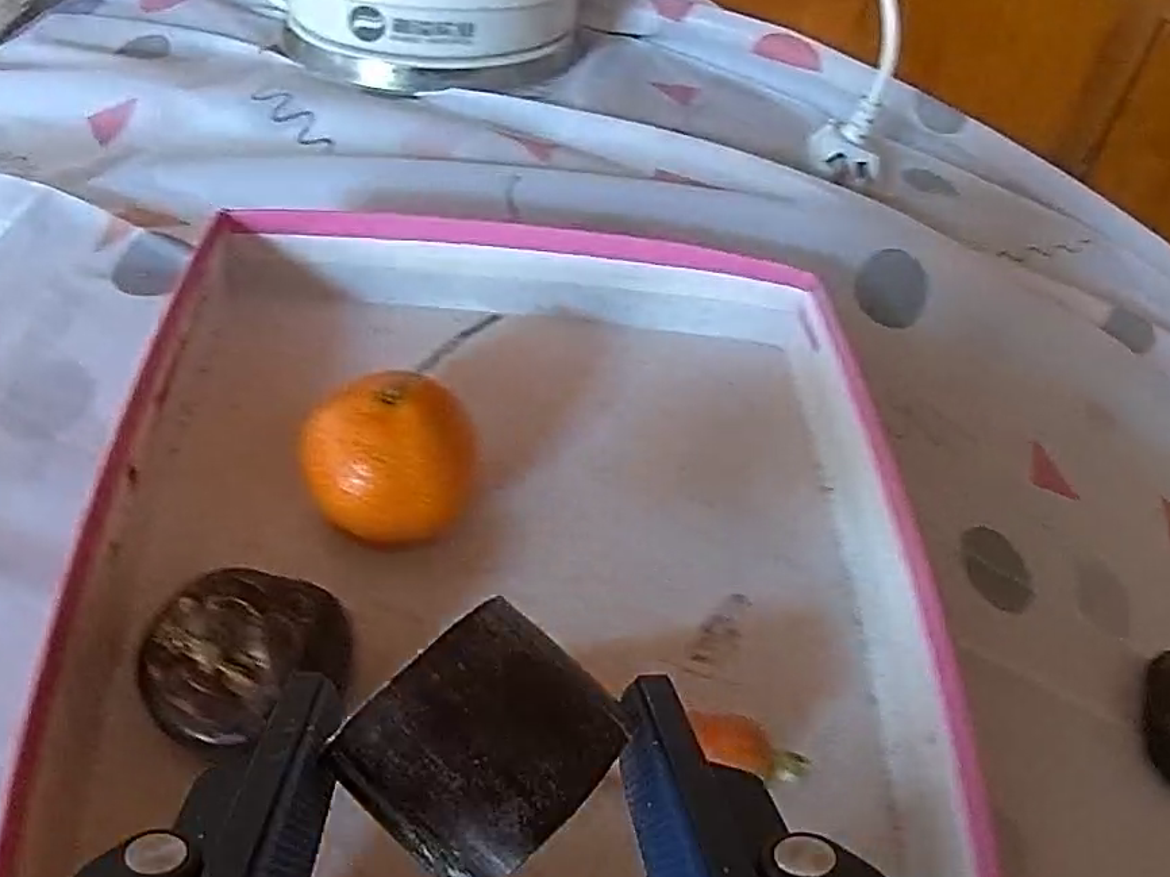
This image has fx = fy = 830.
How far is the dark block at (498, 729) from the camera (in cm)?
11.1
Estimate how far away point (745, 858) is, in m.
0.076
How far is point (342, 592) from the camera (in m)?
0.188
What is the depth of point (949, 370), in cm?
26.9
